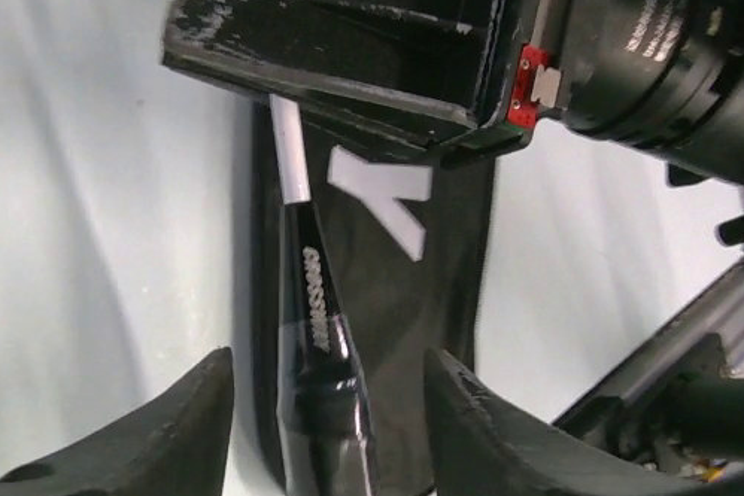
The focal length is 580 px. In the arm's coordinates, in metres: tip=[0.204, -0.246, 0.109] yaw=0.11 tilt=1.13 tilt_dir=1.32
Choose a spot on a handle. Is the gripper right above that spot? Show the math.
Handle: at (334, 471)
Where the gripper would land: (330, 365)
Error right in the picture ≈ -0.003 m
Error up in the picture ≈ -0.026 m
Picture right, in the arm's axes = (cos(yaw), sin(yaw)) = (cos(0.11), sin(0.11)) = (0.994, 0.110)
Picture up, in the arm's axes = (-sin(yaw), cos(yaw)) = (-0.110, 0.994)
Move = error right · picture right + error up · picture up = -0.003 · (0.994, 0.110) + (-0.026) · (-0.110, 0.994) = (0.000, -0.026) m
Goal = tip + move = (0.204, -0.246) + (0.000, -0.026) = (0.204, -0.272) m
Distance to move = √(0.000² + (-0.026)²) = 0.026 m
Lined up (within 0.02 m)? 0.026 ≥ 0.02, so no
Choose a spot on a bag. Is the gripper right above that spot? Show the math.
Bag: at (440, 292)
Where the gripper would land: (330, 365)
Error right in the picture ≈ 0.117 m
Error up in the picture ≈ 0.035 m
Picture right, in the arm's axes = (cos(yaw), sin(yaw)) = (cos(0.11), sin(0.11)) = (0.994, 0.110)
Picture up, in the arm's axes = (-sin(yaw), cos(yaw)) = (-0.110, 0.994)
Move = error right · picture right + error up · picture up = 0.117 · (0.994, 0.110) + 0.035 · (-0.110, 0.994) = (0.112, 0.048) m
Goal = tip + move = (0.204, -0.246) + (0.112, 0.048) = (0.316, -0.198) m
Distance to move = √(0.112² + 0.048²) = 0.122 m
Lined up (within 0.02 m)? 0.122 ≥ 0.02, so no
